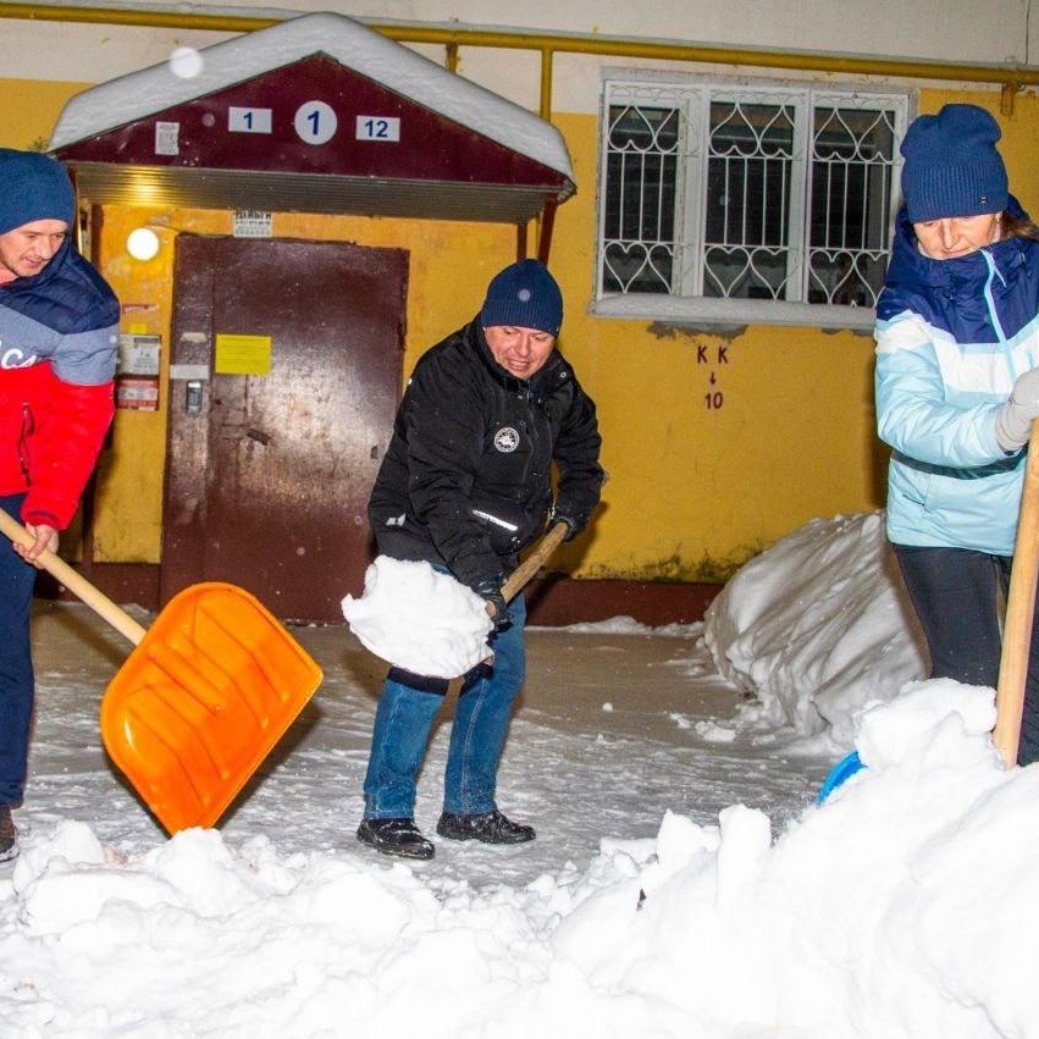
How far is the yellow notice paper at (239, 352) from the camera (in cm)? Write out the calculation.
Edges: (213, 354), (272, 354)
Real size ~ 33.2 cm
Size in pixels = 272 - 213 = 59 px
Focal length ~ 1290 px
Depth = focal length * real size / size in pixels = 1290 * 33.2 / 59 = 725.9 cm
